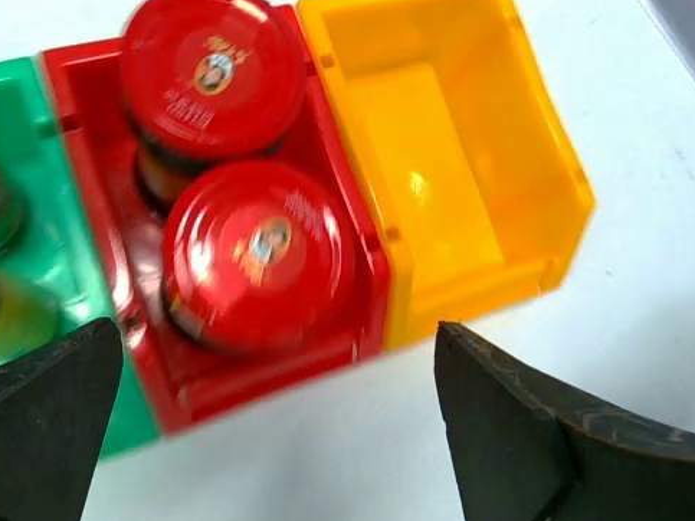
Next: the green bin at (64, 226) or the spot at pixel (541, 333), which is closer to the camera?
The green bin at (64, 226) sits closer.

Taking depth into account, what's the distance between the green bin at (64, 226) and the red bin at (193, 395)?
About 96 mm apart.

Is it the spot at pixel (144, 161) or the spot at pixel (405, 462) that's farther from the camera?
The spot at pixel (405, 462) is deeper.

